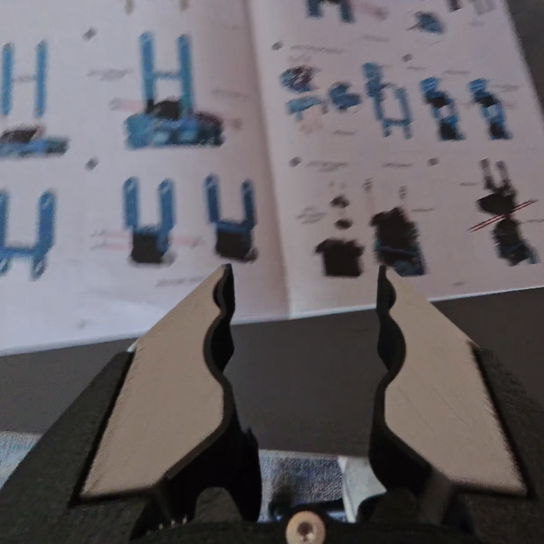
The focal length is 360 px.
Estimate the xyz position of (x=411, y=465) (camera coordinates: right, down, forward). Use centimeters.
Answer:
(2.7, 3.7, 6.2)

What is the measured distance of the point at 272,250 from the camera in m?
0.206

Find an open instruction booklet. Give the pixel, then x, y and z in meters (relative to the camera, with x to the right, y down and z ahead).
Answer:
(162, 109), at (-0.060, -0.091, 0.222)

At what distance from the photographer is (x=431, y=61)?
265 mm

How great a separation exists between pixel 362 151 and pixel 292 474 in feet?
2.739

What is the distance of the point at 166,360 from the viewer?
0.090 meters

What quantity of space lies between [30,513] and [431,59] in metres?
0.325

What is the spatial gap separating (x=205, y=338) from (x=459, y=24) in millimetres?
324

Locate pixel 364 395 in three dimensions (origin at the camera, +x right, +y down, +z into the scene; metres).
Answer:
(0.052, 0.069, 0.186)

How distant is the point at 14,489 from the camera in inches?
2.47

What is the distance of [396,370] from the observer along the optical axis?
0.092 meters

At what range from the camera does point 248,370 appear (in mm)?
187

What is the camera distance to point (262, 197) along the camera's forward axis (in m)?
0.216

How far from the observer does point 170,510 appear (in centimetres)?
6.3
